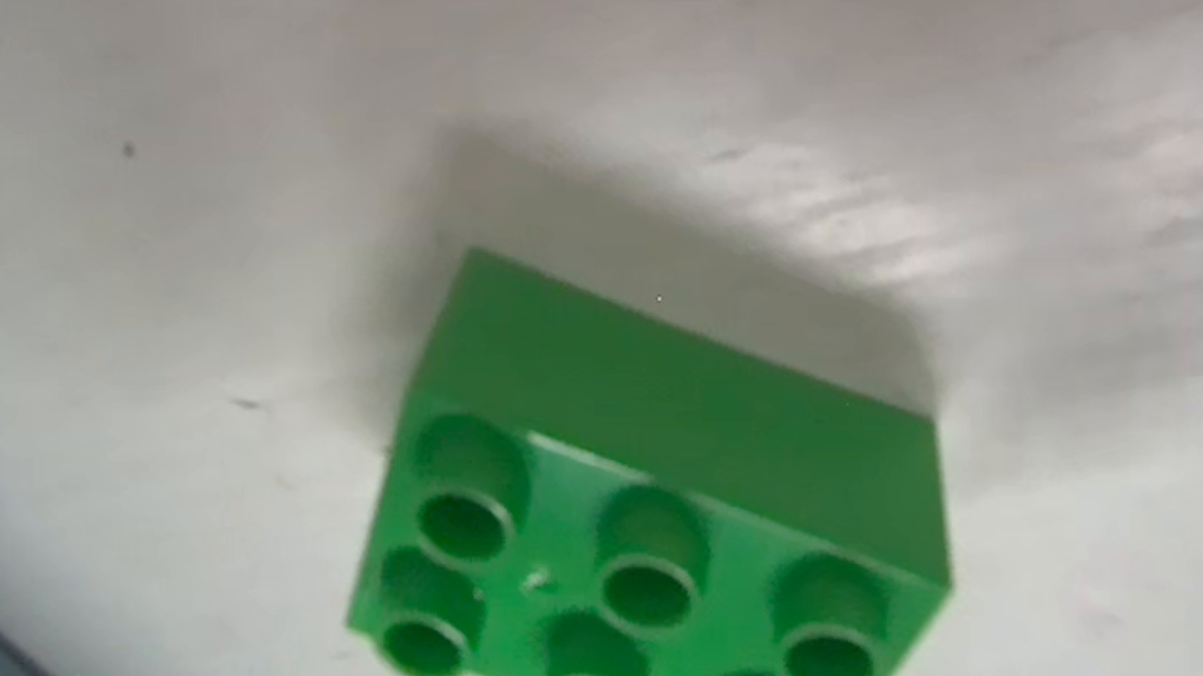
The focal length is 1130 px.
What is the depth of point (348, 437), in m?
0.12
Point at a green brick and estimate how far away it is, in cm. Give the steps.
Pixel: (655, 526)
Opposite edges: (395, 445), (914, 639)
Size in pixels = sqrt((914 - 395)^2 + (639 - 445)^2) = 554 px
Real size: about 4.6 cm
Depth = focal length * real size / size in pixels = 1130 * 4.6 / 554 = 9.4 cm
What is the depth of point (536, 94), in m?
0.10
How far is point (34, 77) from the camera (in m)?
0.11
